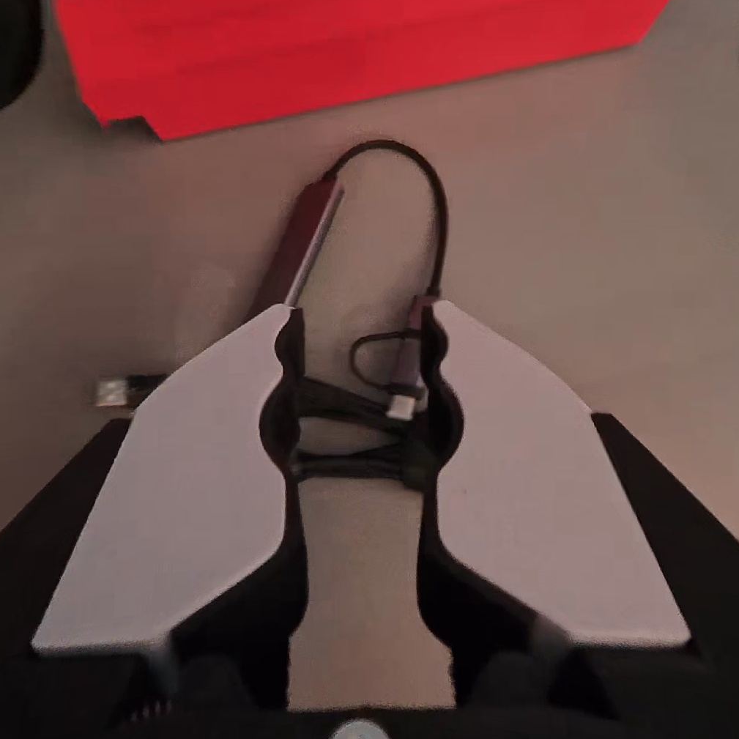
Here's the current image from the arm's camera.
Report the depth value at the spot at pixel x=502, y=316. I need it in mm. 281
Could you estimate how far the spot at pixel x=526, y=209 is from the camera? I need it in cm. 29
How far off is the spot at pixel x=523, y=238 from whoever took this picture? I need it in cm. 29
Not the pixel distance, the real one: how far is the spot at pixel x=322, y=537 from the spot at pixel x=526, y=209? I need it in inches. 7
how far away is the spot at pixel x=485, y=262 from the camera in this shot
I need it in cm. 29
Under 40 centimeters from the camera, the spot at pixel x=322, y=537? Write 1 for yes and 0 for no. 1
